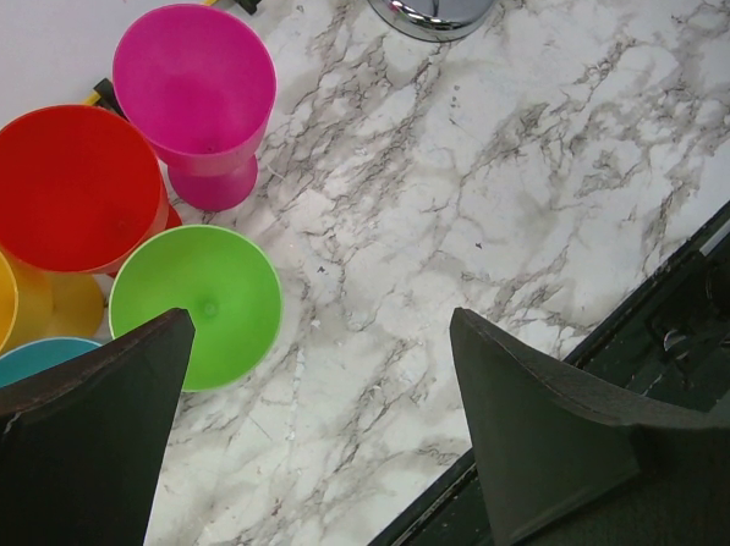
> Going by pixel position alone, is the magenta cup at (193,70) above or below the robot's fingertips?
The magenta cup at (193,70) appears above the robot's fingertips in the picture.
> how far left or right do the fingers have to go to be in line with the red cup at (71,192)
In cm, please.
My estimate is 15.2 cm to the left.
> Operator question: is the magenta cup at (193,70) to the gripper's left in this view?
Yes
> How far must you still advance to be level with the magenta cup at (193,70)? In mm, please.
201 mm more.
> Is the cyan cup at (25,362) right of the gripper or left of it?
Left, that's it.
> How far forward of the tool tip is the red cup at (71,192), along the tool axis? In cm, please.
About 12.7 cm, forward only.
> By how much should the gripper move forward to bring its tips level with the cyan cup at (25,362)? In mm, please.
30 mm forward.
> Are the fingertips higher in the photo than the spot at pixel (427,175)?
No.
